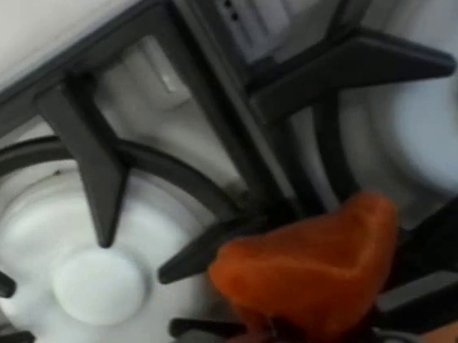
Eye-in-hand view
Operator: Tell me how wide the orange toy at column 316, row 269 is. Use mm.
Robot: ~39 mm.
